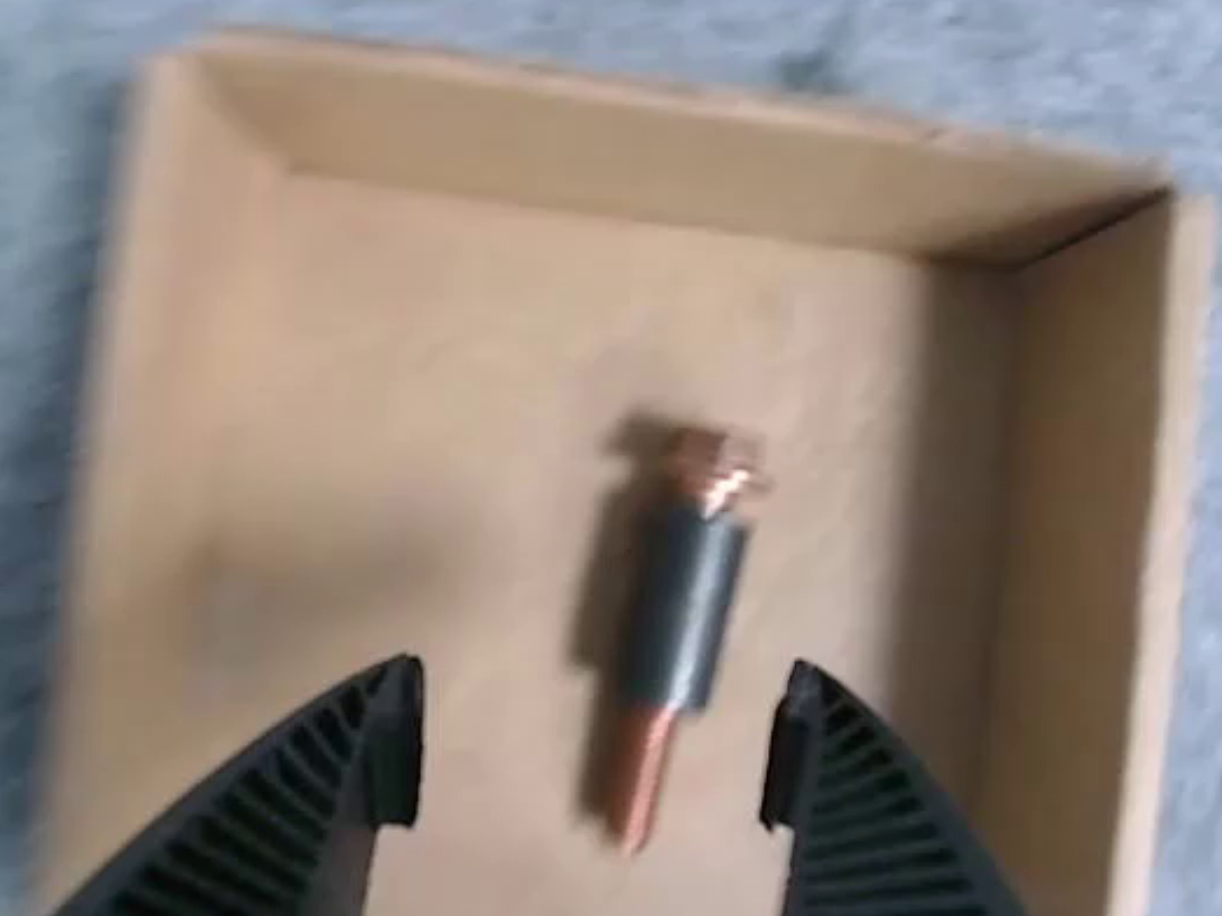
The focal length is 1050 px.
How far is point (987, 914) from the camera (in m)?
0.085
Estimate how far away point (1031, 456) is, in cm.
18.0
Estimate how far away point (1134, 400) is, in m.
0.157
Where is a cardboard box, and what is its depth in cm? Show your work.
Position in the image: (669, 129)
Endpoints: (86, 487), (1175, 626)
Size in the image = √((1175 - 86)² + (626 - 487)²) = 1098 px
Physical size ≈ 16.0 cm
Distance = focal length × physical size / size in the image = 1050 × 16.0 / 1098 = 15.3 cm
